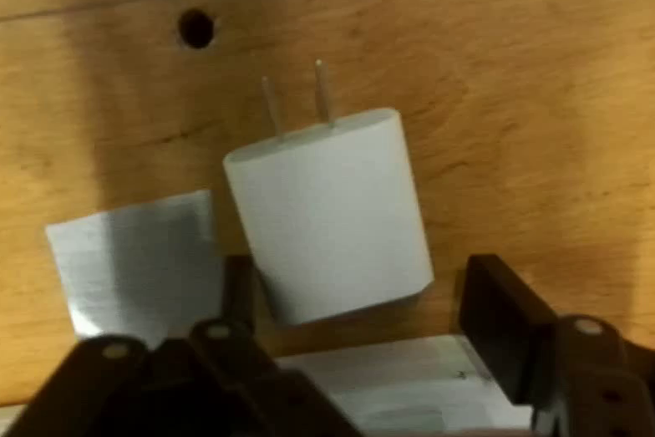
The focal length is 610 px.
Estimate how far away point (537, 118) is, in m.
0.164
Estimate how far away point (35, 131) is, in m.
0.164
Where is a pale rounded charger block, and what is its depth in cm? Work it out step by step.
Position in the image: (322, 180)
Opposite edges: (248, 241), (416, 196)
Span in the image = sqrt((416 - 248)^2 + (241 - 196)^2) = 174 px
True span: about 4.1 cm
Distance from the camera = focal length * true span / span in the image = 610 * 4.1 / 174 = 14.4 cm
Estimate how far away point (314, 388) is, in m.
0.095
